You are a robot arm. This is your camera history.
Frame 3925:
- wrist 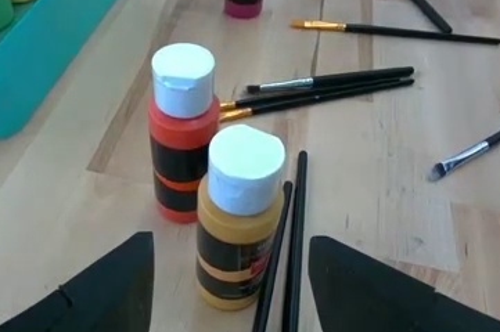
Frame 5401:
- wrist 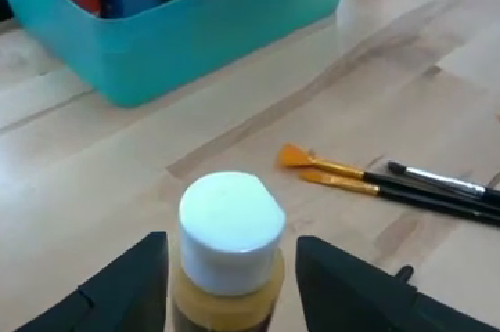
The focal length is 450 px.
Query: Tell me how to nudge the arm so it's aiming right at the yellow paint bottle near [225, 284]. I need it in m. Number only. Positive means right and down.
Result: (-0.001, 0.016)
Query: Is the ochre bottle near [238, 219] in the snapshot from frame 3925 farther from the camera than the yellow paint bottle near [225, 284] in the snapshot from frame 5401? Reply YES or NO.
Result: YES
